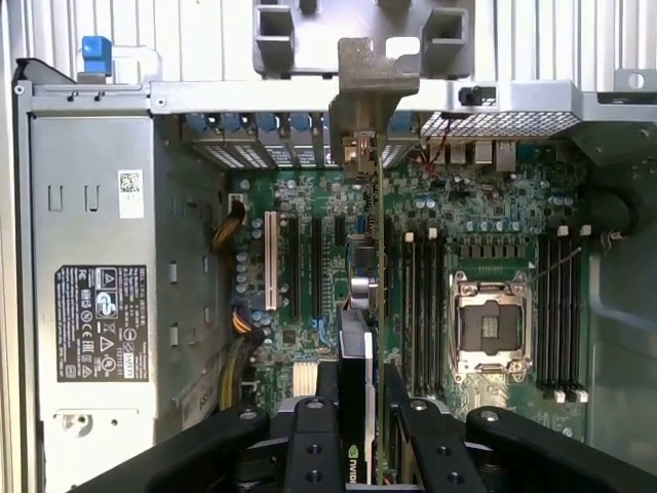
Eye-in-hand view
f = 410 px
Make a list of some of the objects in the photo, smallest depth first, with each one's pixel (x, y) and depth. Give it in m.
1. blue plastic clip: [97, 50], 0.217 m
2. blue plastic clip: [231, 121], 0.239 m
3. blue plastic clip: [266, 122], 0.240 m
4. blue plastic clip: [300, 121], 0.241 m
5. blue plastic clip: [400, 121], 0.243 m
6. black RAM slot: [340, 240], 0.357 m
7. black RAM slot: [388, 222], 0.358 m
8. black RAM slot: [294, 232], 0.360 m
9. black RAM slot: [316, 227], 0.360 m
10. black RAM slot: [438, 250], 0.361 m
11. black RAM slot: [566, 244], 0.362 m
12. green motherboard: [477, 221], 0.363 m
13. black RAM slot: [574, 383], 0.363 m
14. black RAM slot: [418, 327], 0.364 m
15. black RAM slot: [428, 329], 0.364 m
16. CPU socket: [491, 321], 0.365 m
17. black RAM slot: [553, 325], 0.365 m
18. black RAM slot: [409, 373], 0.365 m
19. black RAM slot: [542, 346], 0.366 m

